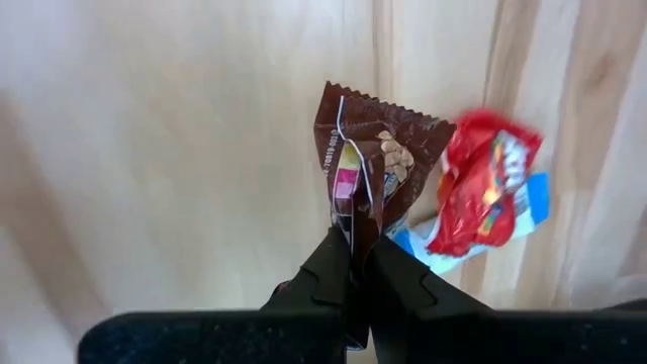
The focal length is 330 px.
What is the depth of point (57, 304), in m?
0.15
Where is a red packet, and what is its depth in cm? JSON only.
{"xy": [485, 182], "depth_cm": 14.7}
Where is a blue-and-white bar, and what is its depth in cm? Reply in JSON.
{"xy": [531, 197], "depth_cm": 18.0}
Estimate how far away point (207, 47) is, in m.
0.12
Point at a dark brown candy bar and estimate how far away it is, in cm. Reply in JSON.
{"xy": [371, 162], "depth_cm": 8.8}
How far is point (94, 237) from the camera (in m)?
0.15
